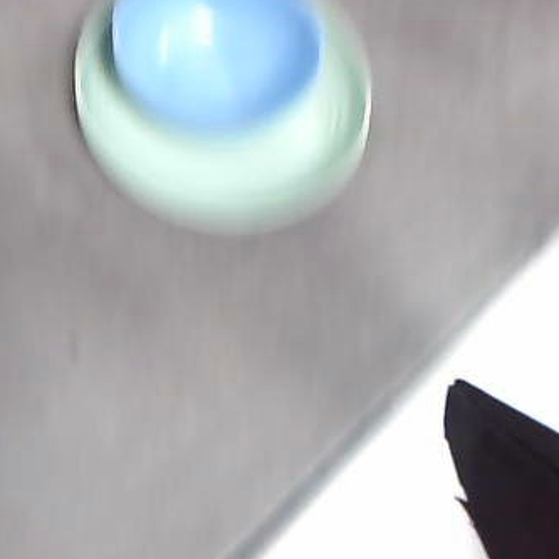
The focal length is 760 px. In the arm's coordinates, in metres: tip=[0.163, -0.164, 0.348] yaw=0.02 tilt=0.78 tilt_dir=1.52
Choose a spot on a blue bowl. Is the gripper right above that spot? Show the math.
Blue bowl: at (217, 37)
Where the gripper would land: (130, 517)
Offset right in the image ≈ 0.056 m
Offset up in the image ≈ 0.317 m
Image right, in the arm's axes = (cos(yaw), sin(yaw)) = (cos(0.02), sin(0.02)) = (1.000, 0.020)
Image up, in the arm's axes = (-sin(yaw), cos(yaw)) = (-0.020, 1.000)
Move = offset right × image right + offset up × image up = 0.056 × (1.000, 0.020) + 0.317 × (-0.020, 1.000) = (0.050, 0.318) m
Goal = tip + move = (0.163, -0.164) + (0.050, 0.318) = (0.213, 0.154) m
Length of the move = √(0.050² + 0.318²) = 0.322 m
Lined up (within 0.02 m)? 0.322 ≥ 0.02, so no
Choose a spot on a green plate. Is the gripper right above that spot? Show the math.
Green plate: at (262, 178)
Where the gripper would land: (130, 517)
Offset right in the image ≈ 0.084 m
Offset up in the image ≈ 0.210 m
Image right, in the arm's axes = (cos(yaw), sin(yaw)) = (cos(0.02), sin(0.02)) = (1.000, 0.020)
Image up, in the arm's axes = (-sin(yaw), cos(yaw)) = (-0.020, 1.000)
Move = offset right × image right + offset up × image up = 0.084 × (1.000, 0.020) + 0.210 × (-0.020, 1.000) = (0.080, 0.212) m
Goal = tip + move = (0.163, -0.164) + (0.080, 0.212) = (0.243, 0.048) m
Length of the move = √(0.080² + 0.212²) = 0.227 m
Lined up (within 0.02 m)? 0.227 ≥ 0.02, so no
